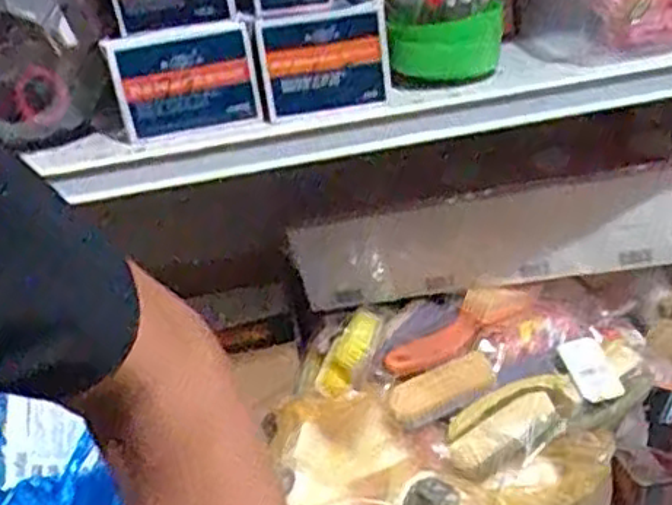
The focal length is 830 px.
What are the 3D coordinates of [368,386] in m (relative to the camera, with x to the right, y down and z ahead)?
(0.031, 0.127, 0.784)

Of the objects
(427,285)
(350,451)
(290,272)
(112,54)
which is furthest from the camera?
(290,272)

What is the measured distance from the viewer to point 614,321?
874 millimetres

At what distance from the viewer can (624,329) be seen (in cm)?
86.7

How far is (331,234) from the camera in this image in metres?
0.897

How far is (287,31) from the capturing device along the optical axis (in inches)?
25.12

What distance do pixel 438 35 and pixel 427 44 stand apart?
1.4cm

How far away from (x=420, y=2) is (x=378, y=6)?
7.0 cm

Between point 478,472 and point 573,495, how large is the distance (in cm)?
8.3

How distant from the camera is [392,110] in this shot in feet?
2.142

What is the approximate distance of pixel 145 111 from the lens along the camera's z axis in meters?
0.643

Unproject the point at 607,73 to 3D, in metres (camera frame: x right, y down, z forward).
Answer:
(0.215, -0.142, 0.654)

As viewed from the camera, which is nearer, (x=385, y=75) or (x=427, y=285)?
(x=385, y=75)

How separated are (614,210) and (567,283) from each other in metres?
0.113

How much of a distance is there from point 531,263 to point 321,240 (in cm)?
22.6

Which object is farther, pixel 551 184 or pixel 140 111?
pixel 551 184

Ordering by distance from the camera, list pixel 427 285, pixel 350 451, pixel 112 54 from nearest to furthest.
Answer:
pixel 112 54
pixel 350 451
pixel 427 285

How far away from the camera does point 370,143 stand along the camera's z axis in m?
0.644

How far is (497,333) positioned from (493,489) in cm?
17.1

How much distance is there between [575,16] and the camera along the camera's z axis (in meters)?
0.779

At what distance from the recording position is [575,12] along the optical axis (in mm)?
773

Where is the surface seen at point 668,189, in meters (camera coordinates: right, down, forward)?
(0.311, -0.059, 0.765)

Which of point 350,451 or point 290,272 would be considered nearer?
point 350,451
